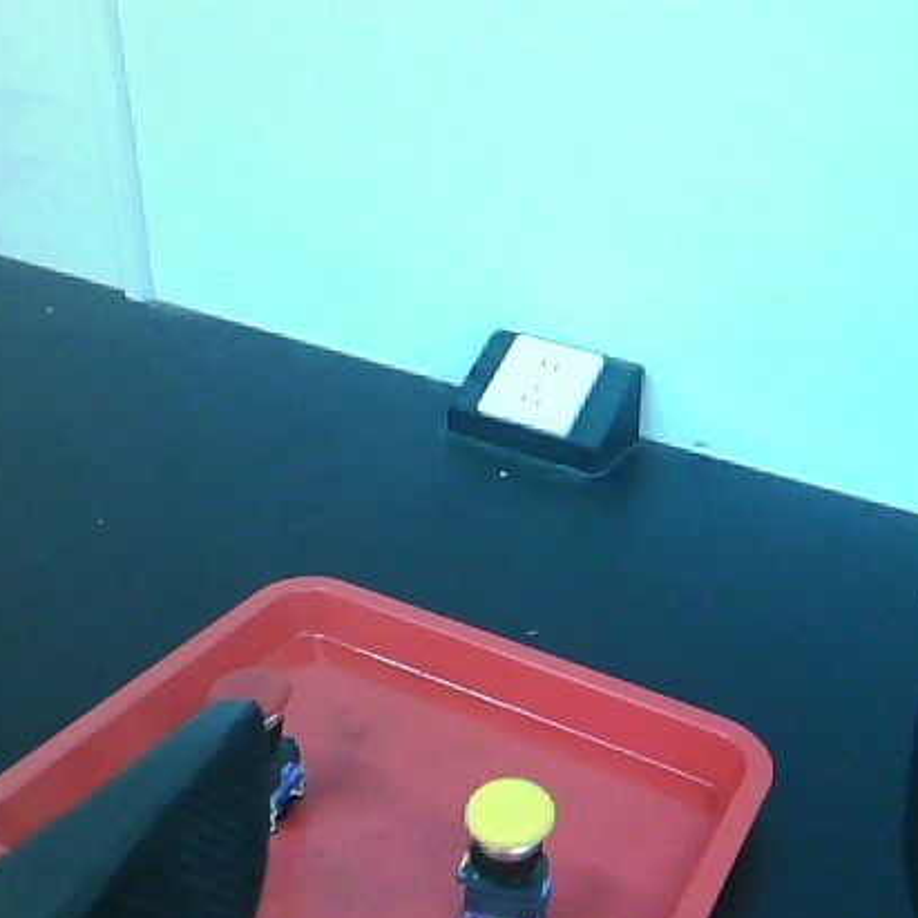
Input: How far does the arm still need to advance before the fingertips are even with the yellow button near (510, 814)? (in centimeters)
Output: 29.3
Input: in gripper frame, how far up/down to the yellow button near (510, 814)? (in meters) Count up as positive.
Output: -0.224
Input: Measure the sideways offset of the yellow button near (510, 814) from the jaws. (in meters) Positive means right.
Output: -0.031
